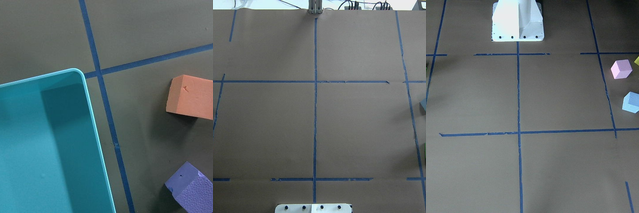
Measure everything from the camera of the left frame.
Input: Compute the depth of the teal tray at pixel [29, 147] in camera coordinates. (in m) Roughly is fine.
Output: Its depth is about 0.37 m.
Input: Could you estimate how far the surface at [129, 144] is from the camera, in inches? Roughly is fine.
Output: Around 15 in.
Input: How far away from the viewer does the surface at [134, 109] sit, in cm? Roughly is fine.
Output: Looks like 37 cm.
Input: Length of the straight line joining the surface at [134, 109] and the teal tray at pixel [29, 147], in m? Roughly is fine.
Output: Roughly 0.20 m.
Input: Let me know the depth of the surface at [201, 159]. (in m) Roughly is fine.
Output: 0.38 m or so.
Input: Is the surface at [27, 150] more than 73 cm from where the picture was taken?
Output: no
